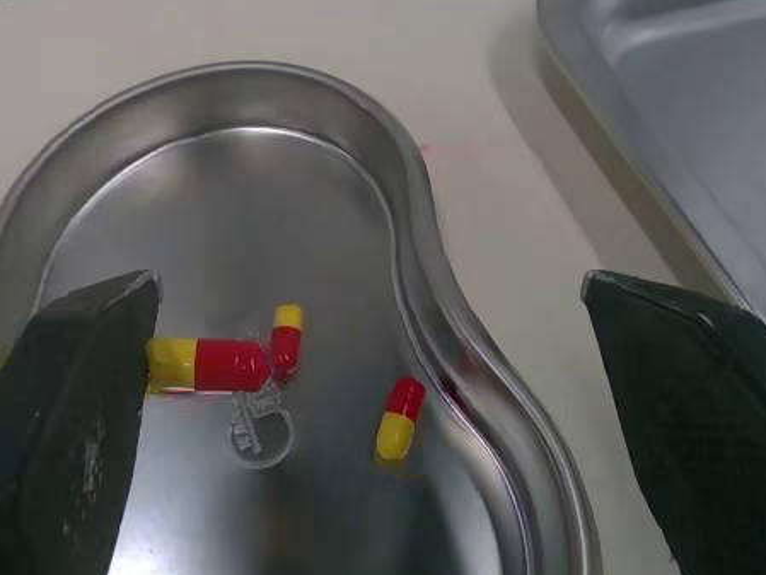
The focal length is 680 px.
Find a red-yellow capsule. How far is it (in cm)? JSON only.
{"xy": [406, 398], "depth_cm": 15.0}
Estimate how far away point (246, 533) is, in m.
0.139
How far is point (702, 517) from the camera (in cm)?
7.2
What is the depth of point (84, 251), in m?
0.180
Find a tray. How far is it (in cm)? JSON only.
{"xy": [258, 185], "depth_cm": 19.0}
